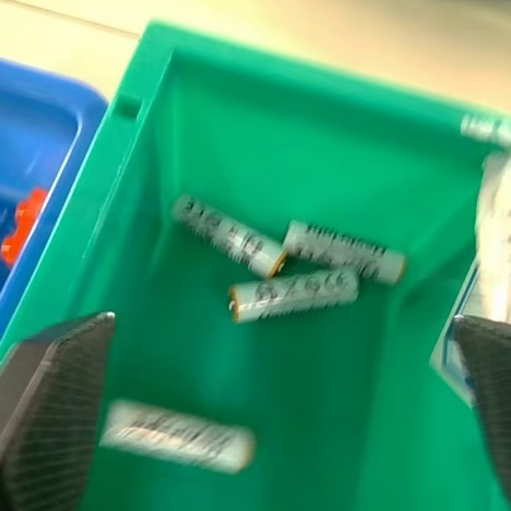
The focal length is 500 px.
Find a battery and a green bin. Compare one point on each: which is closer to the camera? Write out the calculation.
Battery: at (247, 247), depth ~ 20.2 cm
Green bin: at (367, 500), depth ~ 17.6 cm
Depths: 17.6 < 20.2
Closer: green bin
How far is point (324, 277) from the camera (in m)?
0.20
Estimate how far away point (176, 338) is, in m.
0.19
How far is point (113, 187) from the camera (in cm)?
13.2
